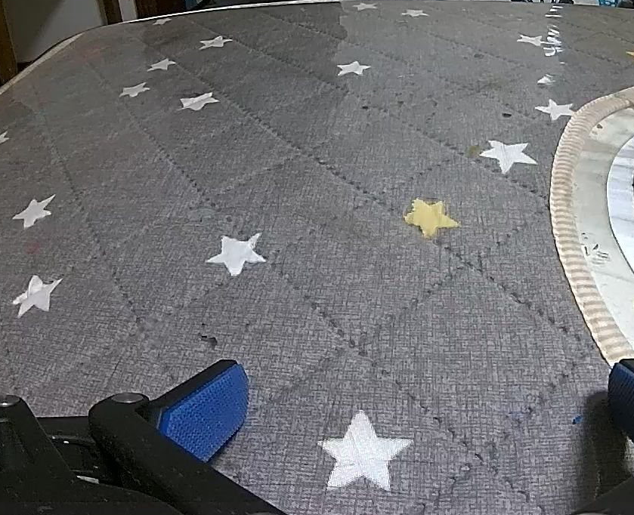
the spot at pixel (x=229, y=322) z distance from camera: 179 millimetres
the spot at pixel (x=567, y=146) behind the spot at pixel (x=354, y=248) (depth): 37 millimetres
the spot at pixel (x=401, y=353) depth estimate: 159 millimetres
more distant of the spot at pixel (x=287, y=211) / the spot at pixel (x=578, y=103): The spot at pixel (x=578, y=103)
